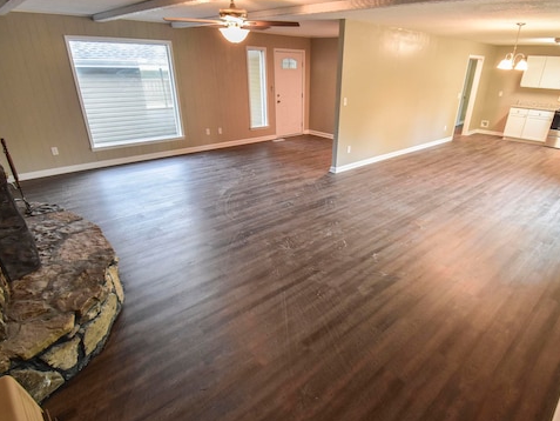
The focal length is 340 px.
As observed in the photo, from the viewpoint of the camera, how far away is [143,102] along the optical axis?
668 cm

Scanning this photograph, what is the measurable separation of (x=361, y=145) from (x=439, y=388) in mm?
5054

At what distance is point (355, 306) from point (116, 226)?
117 inches

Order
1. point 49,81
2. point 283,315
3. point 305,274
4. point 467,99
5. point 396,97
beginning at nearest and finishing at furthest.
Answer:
point 283,315 < point 305,274 < point 49,81 < point 396,97 < point 467,99

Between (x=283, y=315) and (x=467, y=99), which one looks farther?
(x=467, y=99)

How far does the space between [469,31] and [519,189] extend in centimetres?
297

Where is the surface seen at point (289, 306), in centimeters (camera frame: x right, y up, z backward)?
(9, -78, -272)

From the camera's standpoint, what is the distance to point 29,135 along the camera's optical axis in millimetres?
5620

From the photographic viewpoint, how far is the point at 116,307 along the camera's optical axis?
8.81 feet

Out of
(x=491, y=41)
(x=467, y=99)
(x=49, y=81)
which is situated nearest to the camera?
(x=49, y=81)

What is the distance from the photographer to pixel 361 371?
6.89 feet

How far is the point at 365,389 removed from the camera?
6.47 feet

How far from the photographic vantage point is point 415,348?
2257 millimetres

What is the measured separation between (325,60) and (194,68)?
3.32 m

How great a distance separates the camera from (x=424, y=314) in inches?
101

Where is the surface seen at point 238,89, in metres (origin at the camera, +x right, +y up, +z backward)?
(-0.85, 2.61, -7.63)

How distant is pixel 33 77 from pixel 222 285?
4744 mm

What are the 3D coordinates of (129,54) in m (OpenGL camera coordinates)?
(-2.59, 2.71, -6.34)

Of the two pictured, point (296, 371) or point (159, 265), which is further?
point (159, 265)

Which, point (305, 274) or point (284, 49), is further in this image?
point (284, 49)

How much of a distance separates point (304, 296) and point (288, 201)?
2161 mm

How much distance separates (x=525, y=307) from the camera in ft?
8.54

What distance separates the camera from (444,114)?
27.2 ft
